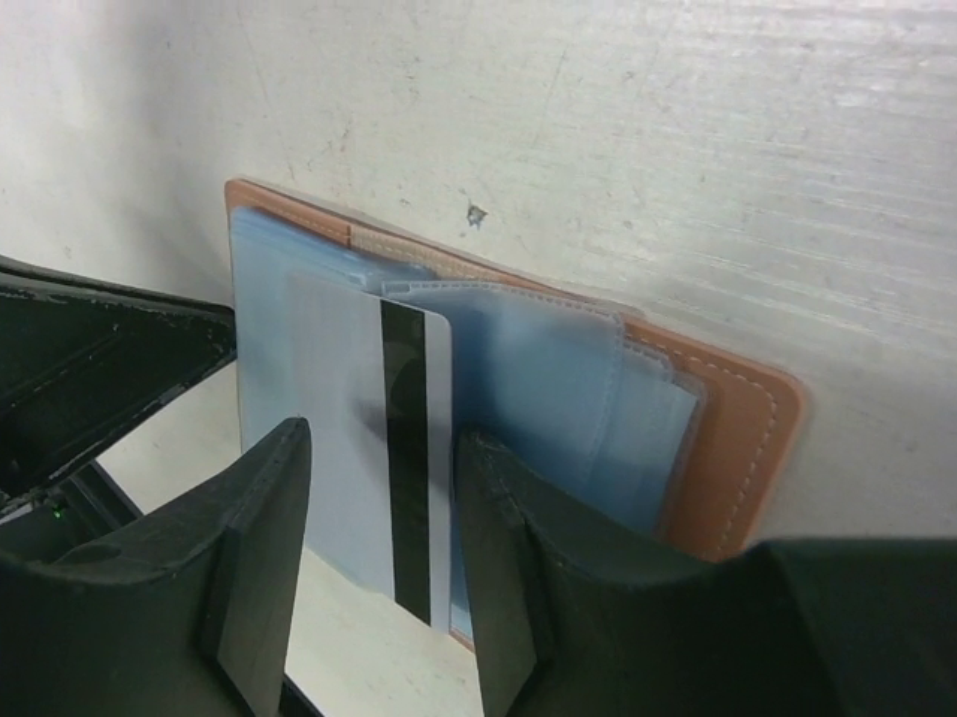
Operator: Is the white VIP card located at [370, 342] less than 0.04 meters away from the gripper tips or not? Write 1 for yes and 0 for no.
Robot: 1
